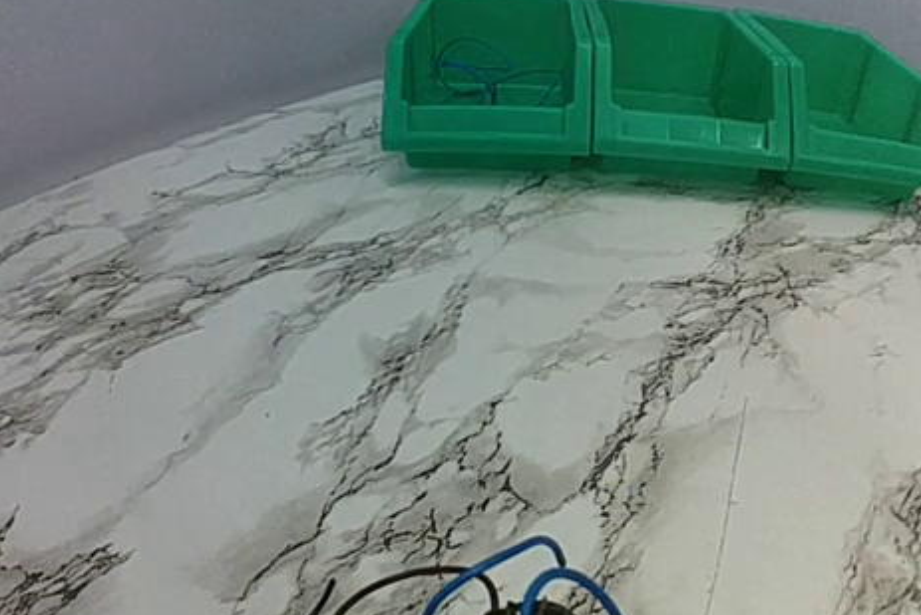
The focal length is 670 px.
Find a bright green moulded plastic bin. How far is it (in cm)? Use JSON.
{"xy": [464, 40], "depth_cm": 49.9}
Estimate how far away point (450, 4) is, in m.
0.481
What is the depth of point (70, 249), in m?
0.331
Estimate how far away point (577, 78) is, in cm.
37.4
